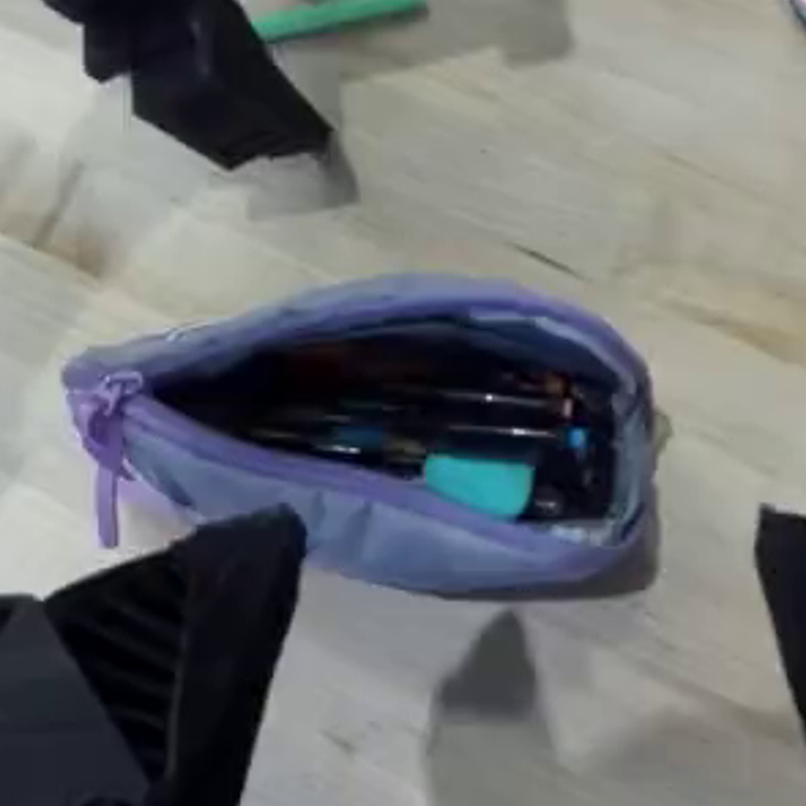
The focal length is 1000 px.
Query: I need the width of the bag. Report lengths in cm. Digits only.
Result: 9.7
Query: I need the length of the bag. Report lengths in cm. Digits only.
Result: 19.0
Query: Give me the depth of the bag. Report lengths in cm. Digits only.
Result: 31.8
